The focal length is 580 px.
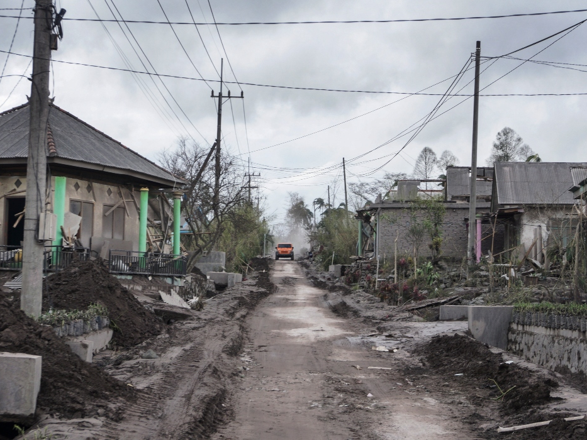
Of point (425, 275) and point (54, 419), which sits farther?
point (425, 275)

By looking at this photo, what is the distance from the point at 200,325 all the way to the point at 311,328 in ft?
11.7

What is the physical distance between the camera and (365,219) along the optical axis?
40718mm

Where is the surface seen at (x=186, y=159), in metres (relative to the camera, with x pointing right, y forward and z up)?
(-6.87, 37.37, 3.90)

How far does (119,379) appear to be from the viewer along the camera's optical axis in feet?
28.4

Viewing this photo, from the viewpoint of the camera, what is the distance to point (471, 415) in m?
8.16

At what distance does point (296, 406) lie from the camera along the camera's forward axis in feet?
27.8

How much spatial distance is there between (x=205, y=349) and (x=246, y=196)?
27226 mm

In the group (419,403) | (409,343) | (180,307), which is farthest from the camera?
(180,307)

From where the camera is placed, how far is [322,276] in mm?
42169

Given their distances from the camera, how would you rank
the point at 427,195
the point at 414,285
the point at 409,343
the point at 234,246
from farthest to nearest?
the point at 234,246 → the point at 427,195 → the point at 414,285 → the point at 409,343

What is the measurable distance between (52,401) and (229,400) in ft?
9.25

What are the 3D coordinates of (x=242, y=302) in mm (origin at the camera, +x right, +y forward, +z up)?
(-2114, 24144, -3405)

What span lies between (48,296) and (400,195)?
81.6 feet

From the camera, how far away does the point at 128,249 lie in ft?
73.5

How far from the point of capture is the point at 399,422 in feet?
25.3

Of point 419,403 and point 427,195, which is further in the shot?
point 427,195

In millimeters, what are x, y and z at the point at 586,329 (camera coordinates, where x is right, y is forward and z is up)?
(5055, 10077, -1883)

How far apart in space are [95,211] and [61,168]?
2.43 meters

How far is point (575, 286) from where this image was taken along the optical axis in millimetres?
12192

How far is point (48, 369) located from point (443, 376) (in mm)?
7060

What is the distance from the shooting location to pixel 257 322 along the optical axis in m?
19.0

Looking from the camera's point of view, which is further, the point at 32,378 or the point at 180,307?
the point at 180,307
